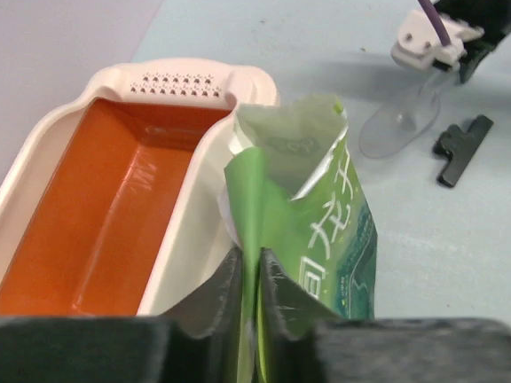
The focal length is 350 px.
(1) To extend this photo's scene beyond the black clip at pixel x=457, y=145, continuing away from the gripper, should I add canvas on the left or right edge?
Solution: right
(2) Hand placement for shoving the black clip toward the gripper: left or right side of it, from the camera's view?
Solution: right
